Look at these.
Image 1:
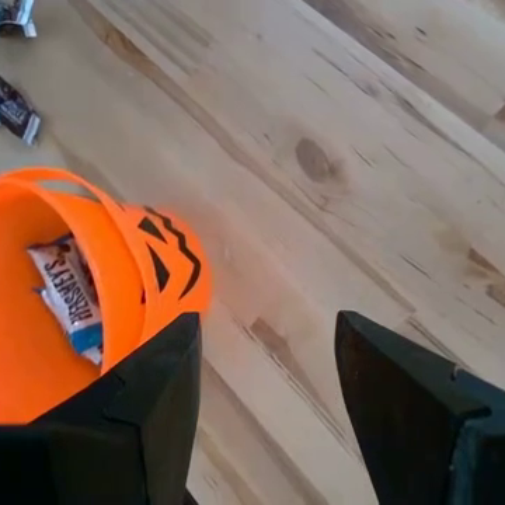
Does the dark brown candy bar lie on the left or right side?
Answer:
left
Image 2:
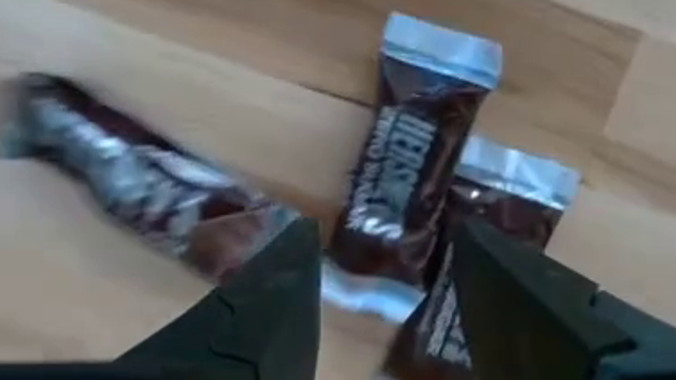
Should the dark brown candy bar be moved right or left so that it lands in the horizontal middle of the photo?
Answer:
right
